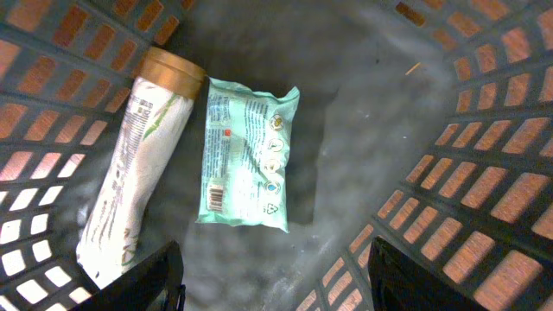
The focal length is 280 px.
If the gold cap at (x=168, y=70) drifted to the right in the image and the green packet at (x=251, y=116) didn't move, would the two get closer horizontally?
Yes
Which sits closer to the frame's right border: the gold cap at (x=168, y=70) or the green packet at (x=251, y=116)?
The green packet
